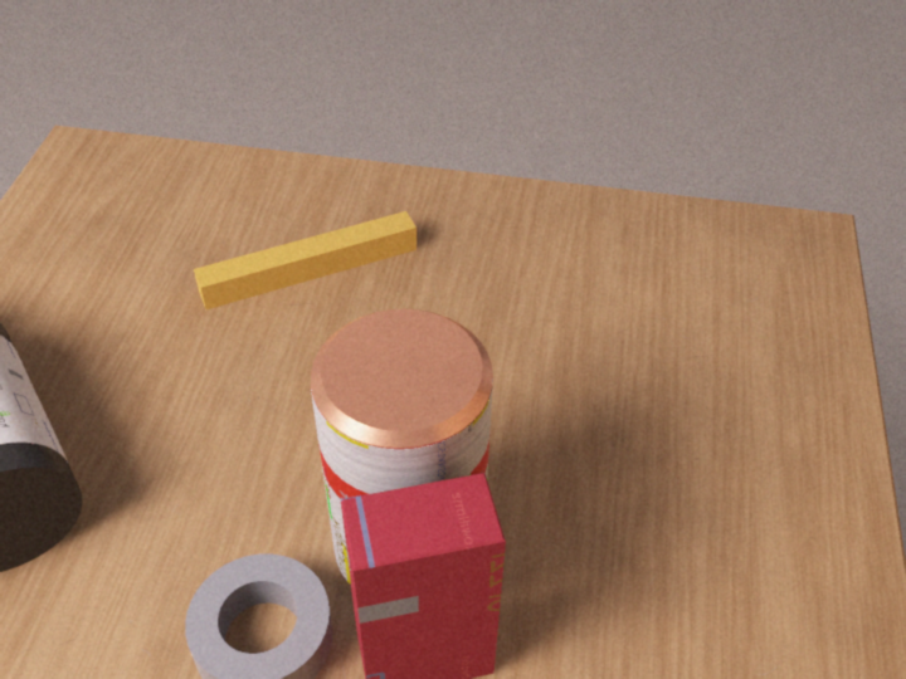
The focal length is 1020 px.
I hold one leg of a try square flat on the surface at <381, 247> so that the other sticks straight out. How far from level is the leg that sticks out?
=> 0 degrees
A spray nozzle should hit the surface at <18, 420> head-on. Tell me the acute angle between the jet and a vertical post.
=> 42 degrees
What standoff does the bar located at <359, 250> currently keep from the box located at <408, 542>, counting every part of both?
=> 21.1 centimetres
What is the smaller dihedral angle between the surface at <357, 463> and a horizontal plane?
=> 90 degrees
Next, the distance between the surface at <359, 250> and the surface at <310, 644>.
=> 23.8 centimetres
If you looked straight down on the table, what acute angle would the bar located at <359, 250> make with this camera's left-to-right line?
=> 24 degrees
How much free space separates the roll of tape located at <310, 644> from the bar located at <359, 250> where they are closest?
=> 16.9 centimetres
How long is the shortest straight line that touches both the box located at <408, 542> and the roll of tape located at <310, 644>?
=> 1.1 centimetres
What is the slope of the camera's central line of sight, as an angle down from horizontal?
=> 47 degrees
